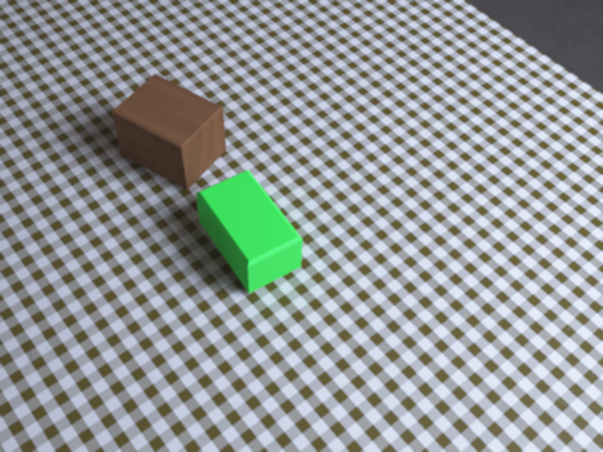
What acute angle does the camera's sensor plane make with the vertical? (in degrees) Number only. 53
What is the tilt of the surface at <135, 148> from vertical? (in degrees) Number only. 0
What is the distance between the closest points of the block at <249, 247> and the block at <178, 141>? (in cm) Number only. 1.9
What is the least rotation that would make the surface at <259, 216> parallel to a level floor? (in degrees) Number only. 0
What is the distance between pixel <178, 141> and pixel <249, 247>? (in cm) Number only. 5.9
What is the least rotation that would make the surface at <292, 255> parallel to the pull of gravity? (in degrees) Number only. 0
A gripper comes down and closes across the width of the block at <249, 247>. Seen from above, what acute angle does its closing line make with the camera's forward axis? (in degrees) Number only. 57
